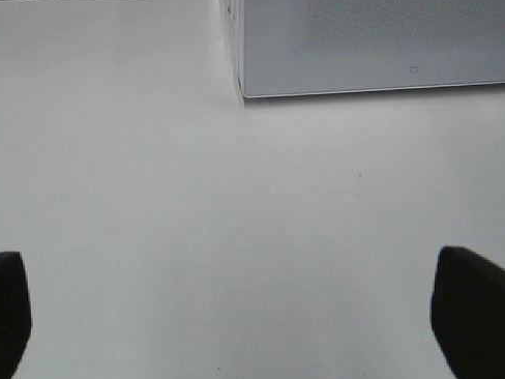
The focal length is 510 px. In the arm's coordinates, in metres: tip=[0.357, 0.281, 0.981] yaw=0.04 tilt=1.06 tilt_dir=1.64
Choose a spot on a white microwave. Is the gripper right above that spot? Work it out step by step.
White microwave: pixel (337, 10)
Spot straight below the gripper: below the image
Offset right in the image ≈ 0.087 m
Offset up in the image ≈ 0.335 m
Image right, in the arm's axes = (cos(yaw), sin(yaw)) = (cos(0.04), sin(0.04)) = (0.999, 0.040)
Image up, in the arm's axes = (-sin(yaw), cos(yaw)) = (-0.040, 0.999)
Move = offset right * image right + offset up * image up = 0.087 * (0.999, 0.040) + 0.335 * (-0.040, 0.999) = (0.074, 0.338) m
New position = tip + move = (0.357, 0.281) + (0.074, 0.338) = (0.431, 0.619) m
Distance to move = sqrt(0.074^2 + 0.338^2) = 0.346 m
Lined up (within 0.02 m)? 0.346 >= 0.02, so no
